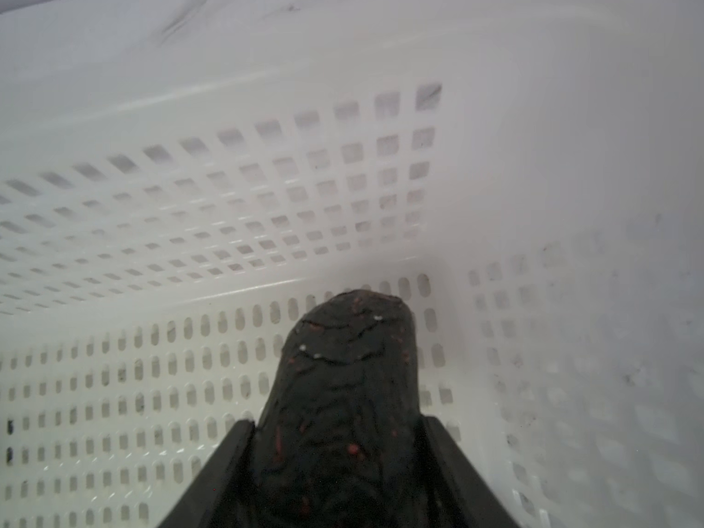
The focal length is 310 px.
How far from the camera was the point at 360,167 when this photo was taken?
10.2 centimetres

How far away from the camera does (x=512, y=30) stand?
72 mm

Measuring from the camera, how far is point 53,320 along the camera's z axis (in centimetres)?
16.5

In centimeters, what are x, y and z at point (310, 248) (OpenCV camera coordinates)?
(-2.0, -0.7, 14.4)

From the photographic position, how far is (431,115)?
88 millimetres

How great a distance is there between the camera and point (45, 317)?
16.2 cm

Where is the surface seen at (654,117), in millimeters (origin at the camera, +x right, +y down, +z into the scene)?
(65, -30, 70)

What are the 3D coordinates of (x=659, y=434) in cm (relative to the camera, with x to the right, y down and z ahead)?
(7.2, 3.7, 7.8)

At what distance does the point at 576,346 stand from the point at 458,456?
5.1 centimetres

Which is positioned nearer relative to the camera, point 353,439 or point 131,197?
point 353,439

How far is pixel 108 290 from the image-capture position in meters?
0.147

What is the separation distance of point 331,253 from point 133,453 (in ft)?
0.463

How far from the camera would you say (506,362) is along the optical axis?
0.439 ft

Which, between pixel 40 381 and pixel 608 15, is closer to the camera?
pixel 608 15

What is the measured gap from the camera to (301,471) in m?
0.069

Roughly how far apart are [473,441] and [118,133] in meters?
0.174

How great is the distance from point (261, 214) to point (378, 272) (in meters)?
0.070

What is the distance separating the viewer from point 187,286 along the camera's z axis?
15.8 cm

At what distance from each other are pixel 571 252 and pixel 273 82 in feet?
0.308

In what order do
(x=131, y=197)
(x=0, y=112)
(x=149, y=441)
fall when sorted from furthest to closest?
(x=149, y=441) > (x=131, y=197) > (x=0, y=112)

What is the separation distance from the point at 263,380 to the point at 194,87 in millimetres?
131

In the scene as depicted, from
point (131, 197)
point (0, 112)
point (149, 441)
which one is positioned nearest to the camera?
point (0, 112)

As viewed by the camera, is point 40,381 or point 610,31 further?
point 40,381
